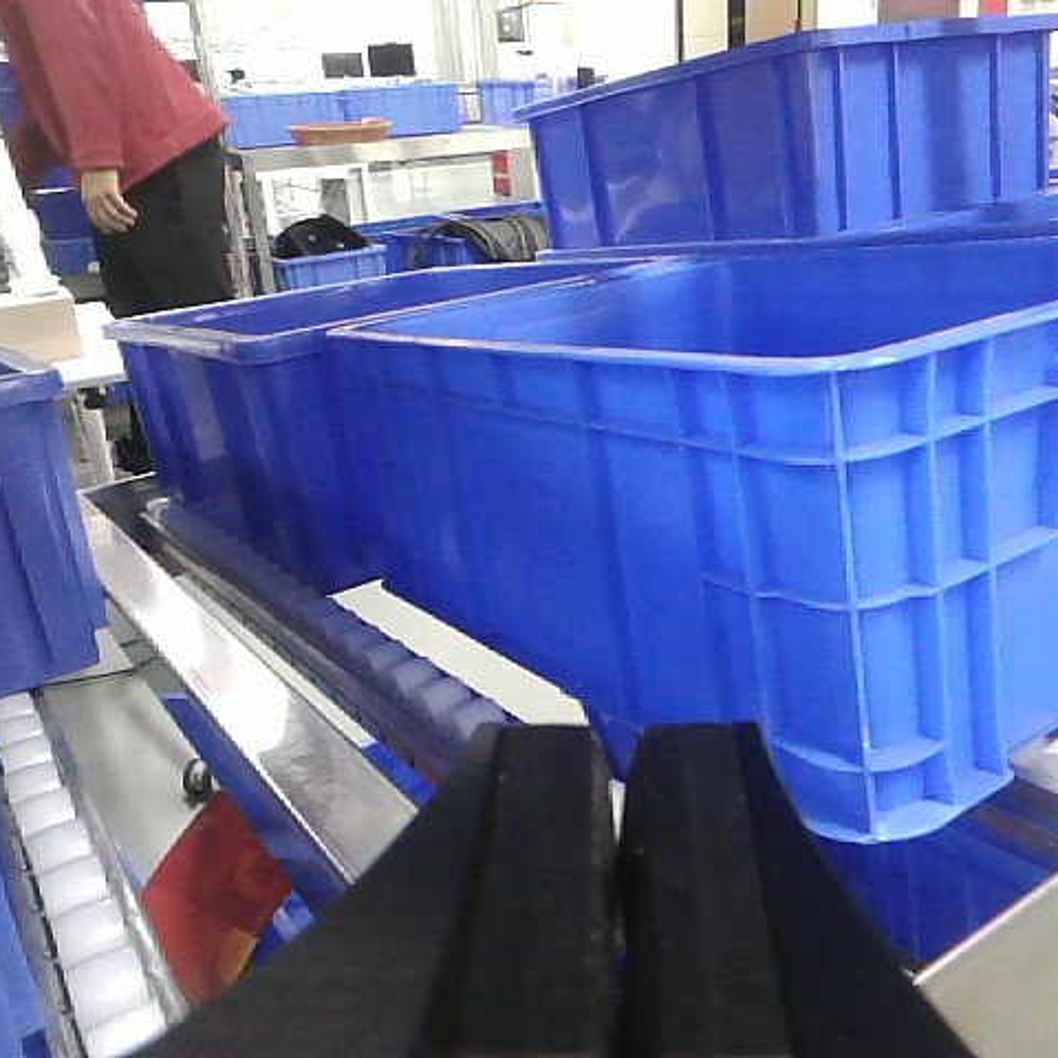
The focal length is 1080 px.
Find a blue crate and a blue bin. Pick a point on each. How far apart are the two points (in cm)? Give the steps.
Blue crate: pixel (232, 380), depth ≈ 70.6 cm
Blue bin: pixel (829, 131), depth ≈ 88.6 cm
Offset in the image plane ≈ 47.8 cm
Depth offset = 88.6 − 70.6 = 18.0 cm
Distance = √(offset in the image plane² + depth offset²) = √(47.8² + 18.0²) = 51.1 cm
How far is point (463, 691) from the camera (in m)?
0.541
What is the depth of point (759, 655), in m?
0.368
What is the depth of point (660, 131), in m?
1.012
